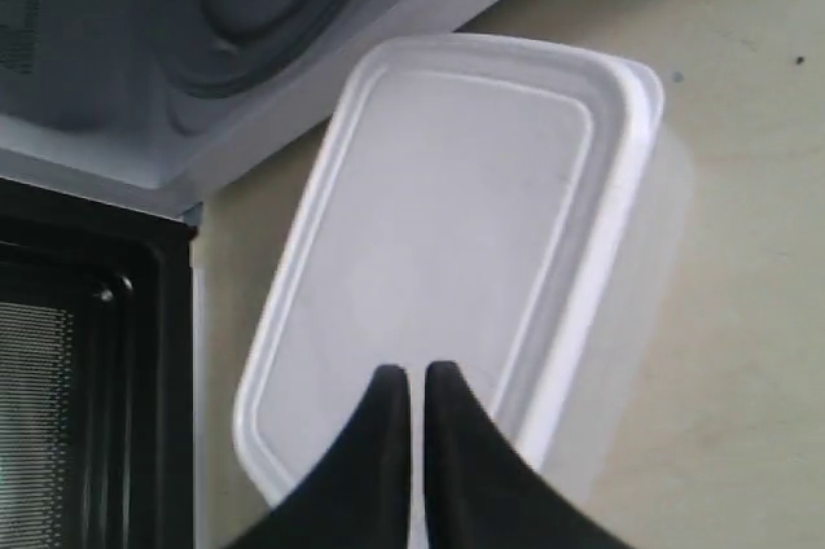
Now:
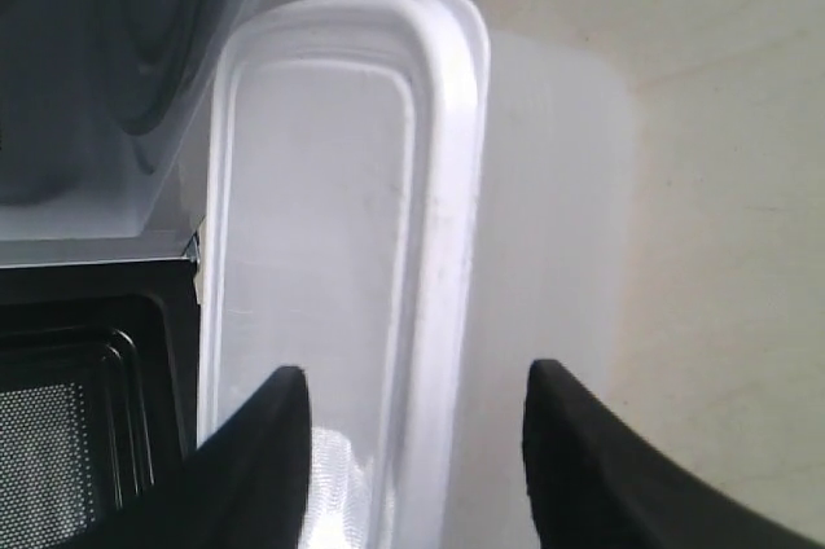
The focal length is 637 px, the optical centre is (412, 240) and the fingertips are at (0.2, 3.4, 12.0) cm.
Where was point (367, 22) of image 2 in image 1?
[553, 63]
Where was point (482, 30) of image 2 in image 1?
[659, 89]
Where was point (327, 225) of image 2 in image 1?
[474, 198]
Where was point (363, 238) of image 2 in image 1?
[519, 209]
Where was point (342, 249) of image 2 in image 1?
[491, 215]
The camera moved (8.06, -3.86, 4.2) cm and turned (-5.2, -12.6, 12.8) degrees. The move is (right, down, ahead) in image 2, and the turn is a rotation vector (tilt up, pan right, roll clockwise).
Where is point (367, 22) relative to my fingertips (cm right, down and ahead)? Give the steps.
Match in image 1: (553, 63)
Lens distortion: small
Without the rotation = (553, 63) rotated by (5.2, 12.6, -12.8) degrees = (661, -63)
Shift in x = 661 − 367 = 294 px
Pixels from centre = 661 − 412 = 249 px
Depth = (focal length × move right − pixels from centre × move ahead) / shift = (637 × 8.06 − 249 × 4.2) / 294 = (5134.22 − 1045.8) / 294 = 4088.42 / 294 = 13.9 cm
Right of the camera = (x − centre x) × depth / focal length = (367 − 412) × 13.9 / 637 = -1.0 cm
Down from the camera = (y − centre y) × depth / focal length = (22 − 240) × 13.9 / 637 = -4.8 cm
Offset = (right, down, depth) − fingertips = (-1.0, -4.8, 13.9) − (0.2, 3.4, 12.0) = (-1.2, -8.2, 1.9) cm
Would closing now pinch that exact spot? no
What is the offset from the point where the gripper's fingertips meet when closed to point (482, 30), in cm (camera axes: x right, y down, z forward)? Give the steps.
Match in image 1: (659, 89)
Lens distortion: small
Without the rotation = (659, 89) rotated by (5.2, 12.6, -12.8) degrees = (794, -72)
Shift in x = 794 − 482 = 312 px
Pixels from centre = 794 − 412 = 382 px
Depth = (focal length × move right − pixels from centre × move ahead) / shift = (637 × 8.06 − 382 × 4.2) / 312 = (5134.22 − 1604.4) / 312 = 3529.82 / 312 = 11.3 cm
Right of the camera = (x − centre x) × depth / focal length = (482 − 412) × 11.3 / 637 = 1.2 cm
Down from the camera = (y − centre y) × depth / focal length = (30 − 240) × 11.3 / 637 = -3.7 cm
Offset = (right, down, depth) − fingertips = (1.2, -3.7, 11.3) − (0.2, 3.4, 12.0) = (1.0, -7.1, -0.7) cm
Would closing now pinch that exact spot? no
